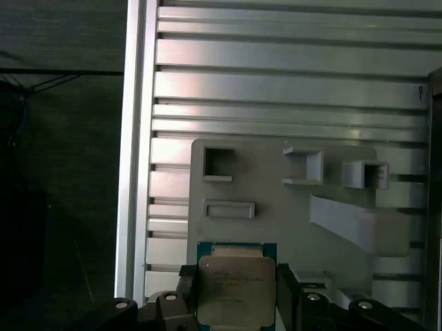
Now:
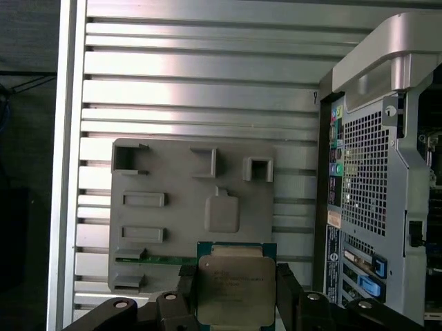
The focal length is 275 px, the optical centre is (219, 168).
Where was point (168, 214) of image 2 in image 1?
[256, 227]
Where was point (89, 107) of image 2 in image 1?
[161, 103]
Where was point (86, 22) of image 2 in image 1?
[158, 6]
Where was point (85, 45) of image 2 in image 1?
[157, 32]
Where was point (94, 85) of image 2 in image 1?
[169, 77]
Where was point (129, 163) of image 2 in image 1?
[210, 167]
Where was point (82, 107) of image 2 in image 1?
[153, 103]
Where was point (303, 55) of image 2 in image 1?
[407, 45]
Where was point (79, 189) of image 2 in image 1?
[149, 197]
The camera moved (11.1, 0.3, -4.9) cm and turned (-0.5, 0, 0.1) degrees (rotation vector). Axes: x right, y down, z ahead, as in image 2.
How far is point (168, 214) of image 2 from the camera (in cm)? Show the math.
Same point in image 1: (256, 227)
Lens distortion: small
Without the rotation = (256, 227) rotated by (0.5, 0, -0.1) degrees = (256, 224)
Shift in x = 256 - 168 = 88 px
Pixels from centre = 256 - 219 = 37 px
Depth = (focal length * move right - pixels from centre * move ahead) / shift = (275 * 11.1 - 37 * (-4.9)) / 88 = (3052.5 - (-181.3)) / 88 = 3233.8 / 88 = 36.7 cm
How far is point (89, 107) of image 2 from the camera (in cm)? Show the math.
Same point in image 1: (161, 103)
Lens distortion: small
Without the rotation = (161, 103) rotated by (0.5, 0, -0.1) degrees = (161, 101)
Shift in x = 161 - 89 = 72 px
Pixels from centre = 161 - 219 = -58 px
Depth = (focal length * move right - pixels from centre * move ahead) / shift = (275 * 11.1 - (-58) * (-4.9)) / 72 = (3052.5 - 284.2) / 72 = 2768.3 / 72 = 38.4 cm
